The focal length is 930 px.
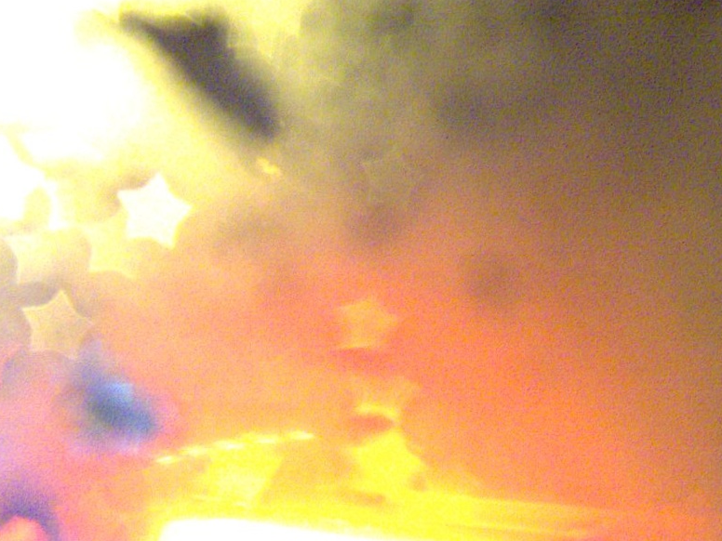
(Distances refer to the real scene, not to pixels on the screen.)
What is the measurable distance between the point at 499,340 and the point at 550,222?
42.7 inches

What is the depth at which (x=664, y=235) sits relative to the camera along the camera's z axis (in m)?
6.82

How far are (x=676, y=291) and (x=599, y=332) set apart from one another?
28.6 inches

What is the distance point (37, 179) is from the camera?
13.2 metres

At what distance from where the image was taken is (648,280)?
6.89 meters

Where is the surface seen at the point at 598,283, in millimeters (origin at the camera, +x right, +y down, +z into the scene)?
(1871, 94, 7206)

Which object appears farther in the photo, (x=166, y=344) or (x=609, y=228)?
(x=166, y=344)

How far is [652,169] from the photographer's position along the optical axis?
6894 mm

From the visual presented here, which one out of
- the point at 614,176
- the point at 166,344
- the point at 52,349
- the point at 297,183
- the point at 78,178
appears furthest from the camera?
the point at 52,349

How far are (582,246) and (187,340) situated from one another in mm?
5574

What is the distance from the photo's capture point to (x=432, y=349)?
333 inches

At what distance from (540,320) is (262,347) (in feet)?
12.0

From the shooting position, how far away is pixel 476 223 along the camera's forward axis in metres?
8.07

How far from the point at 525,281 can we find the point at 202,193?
4.49 metres

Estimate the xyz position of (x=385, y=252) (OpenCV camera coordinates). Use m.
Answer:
(0.25, -0.16, 8.90)

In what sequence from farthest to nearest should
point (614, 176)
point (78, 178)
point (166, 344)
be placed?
point (78, 178)
point (166, 344)
point (614, 176)

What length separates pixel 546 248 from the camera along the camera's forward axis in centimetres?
760

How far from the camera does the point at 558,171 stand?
24.5 feet

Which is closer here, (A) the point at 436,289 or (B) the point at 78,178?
(A) the point at 436,289

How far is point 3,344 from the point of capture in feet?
48.5

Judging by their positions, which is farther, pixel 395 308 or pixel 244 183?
pixel 244 183

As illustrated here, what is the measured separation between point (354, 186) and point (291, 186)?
87 centimetres

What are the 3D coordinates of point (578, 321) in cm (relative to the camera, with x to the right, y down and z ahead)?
(175, 39, 735)
